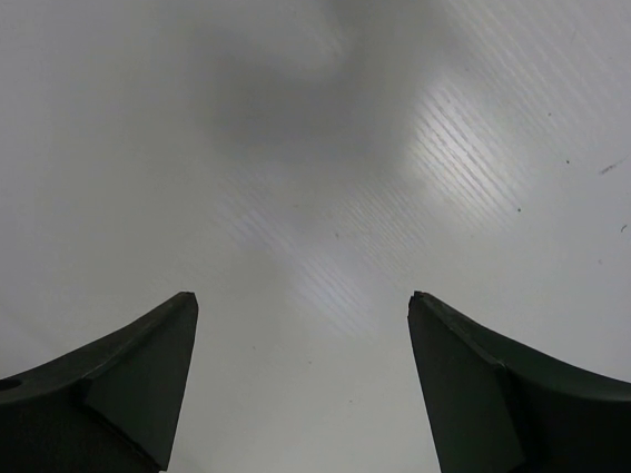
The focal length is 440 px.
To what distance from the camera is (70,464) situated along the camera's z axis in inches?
2.69

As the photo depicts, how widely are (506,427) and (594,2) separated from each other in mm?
214

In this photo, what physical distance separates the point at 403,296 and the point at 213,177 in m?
0.141

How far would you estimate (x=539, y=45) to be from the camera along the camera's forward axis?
0.702ft

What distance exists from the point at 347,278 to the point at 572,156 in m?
0.144

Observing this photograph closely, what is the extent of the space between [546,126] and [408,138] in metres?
0.071

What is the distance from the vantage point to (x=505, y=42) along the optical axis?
215mm

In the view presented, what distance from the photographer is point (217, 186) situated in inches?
10.40

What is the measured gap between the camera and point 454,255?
26.7cm

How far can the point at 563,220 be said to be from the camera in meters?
0.250

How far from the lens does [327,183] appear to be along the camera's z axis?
256 mm

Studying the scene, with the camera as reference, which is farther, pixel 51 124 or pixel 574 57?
pixel 51 124

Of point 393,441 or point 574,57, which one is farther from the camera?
point 393,441

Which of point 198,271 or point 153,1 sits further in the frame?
point 198,271

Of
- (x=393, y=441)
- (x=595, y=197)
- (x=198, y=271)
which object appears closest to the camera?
(x=595, y=197)

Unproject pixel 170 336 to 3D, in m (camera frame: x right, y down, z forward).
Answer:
(-0.040, 0.028, 0.119)

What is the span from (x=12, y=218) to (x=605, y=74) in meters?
0.363

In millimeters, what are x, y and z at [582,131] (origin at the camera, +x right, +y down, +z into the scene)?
(140, -55, 229)

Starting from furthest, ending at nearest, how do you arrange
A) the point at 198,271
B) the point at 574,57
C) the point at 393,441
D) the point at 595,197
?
the point at 393,441 → the point at 198,271 → the point at 595,197 → the point at 574,57

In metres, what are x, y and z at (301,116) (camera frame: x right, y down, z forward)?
(-0.008, -0.066, 0.241)

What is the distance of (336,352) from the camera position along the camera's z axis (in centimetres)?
30.8

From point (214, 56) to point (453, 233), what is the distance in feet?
0.551

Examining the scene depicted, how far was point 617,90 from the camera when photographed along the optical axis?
0.718 feet
